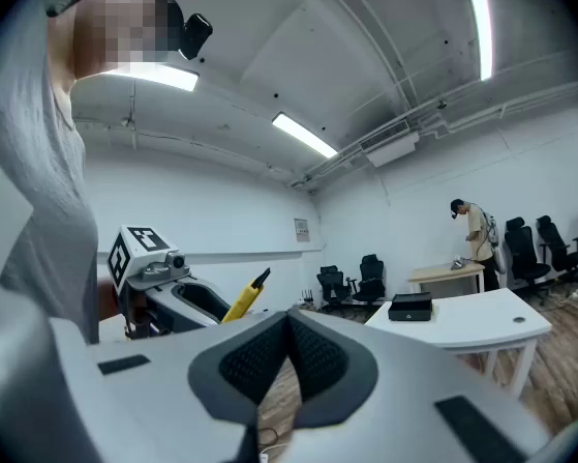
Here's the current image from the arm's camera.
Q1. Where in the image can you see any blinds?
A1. This photo doesn't show any blinds.

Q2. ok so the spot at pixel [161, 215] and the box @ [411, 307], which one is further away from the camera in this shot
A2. the spot at pixel [161, 215]

